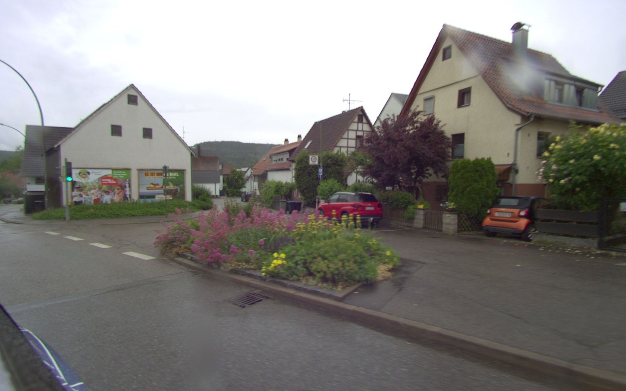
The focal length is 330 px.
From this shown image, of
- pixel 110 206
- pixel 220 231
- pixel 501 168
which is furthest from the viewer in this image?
pixel 110 206

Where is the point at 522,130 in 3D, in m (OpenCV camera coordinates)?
(8.75, -2.56, 13.30)

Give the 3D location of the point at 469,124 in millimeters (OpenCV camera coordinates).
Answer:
(7715, -3255, 15564)

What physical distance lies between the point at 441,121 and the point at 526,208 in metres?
7.32

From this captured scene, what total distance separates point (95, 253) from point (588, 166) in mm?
12696

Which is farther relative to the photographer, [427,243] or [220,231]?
[427,243]

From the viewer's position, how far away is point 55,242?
10975 millimetres

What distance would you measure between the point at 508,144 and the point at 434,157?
2.95 metres

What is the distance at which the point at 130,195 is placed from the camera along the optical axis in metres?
24.7

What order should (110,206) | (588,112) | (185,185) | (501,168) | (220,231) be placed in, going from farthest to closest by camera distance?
(185,185), (110,206), (588,112), (501,168), (220,231)

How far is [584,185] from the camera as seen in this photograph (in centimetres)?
844

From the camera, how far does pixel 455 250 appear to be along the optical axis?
7.78 meters

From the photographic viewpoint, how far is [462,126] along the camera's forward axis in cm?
1597

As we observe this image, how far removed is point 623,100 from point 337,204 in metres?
23.1

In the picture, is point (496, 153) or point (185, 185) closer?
point (496, 153)

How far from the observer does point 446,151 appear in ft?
50.8

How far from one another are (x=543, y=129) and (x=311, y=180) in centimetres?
1385

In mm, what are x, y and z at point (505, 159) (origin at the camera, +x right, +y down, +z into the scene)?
(8477, -1465, 13944)

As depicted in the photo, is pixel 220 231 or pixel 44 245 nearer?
pixel 220 231

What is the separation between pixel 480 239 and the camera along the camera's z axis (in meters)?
10.6

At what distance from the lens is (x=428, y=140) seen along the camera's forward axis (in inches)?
595

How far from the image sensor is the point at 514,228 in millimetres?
10899

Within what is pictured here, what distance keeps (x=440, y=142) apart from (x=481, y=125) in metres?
1.92
